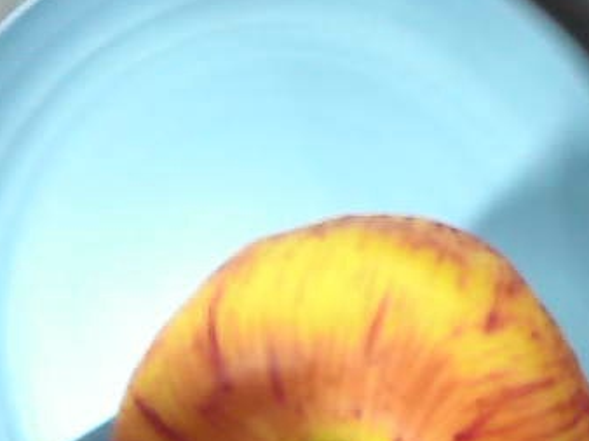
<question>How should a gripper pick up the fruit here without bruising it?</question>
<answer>Close slowly around its sides with light, even pressure, then lift it gently.</answer>
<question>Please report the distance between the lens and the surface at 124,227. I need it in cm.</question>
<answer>22.1 cm</answer>
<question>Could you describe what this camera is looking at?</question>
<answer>A yellow and red streaked fruit that looks like an apple fills the lower part of the view, cut off by the bottom edge. It sits against a round, light blue dish with a bright patch on the left and a shadow on the right. The picture is a little blurry.</answer>
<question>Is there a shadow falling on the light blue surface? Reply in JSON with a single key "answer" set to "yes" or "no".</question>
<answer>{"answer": "yes"}</answer>
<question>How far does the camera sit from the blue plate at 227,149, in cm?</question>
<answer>21.5 cm</answer>
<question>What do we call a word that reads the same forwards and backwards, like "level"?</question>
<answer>A word like that is called a palindrome.</answer>
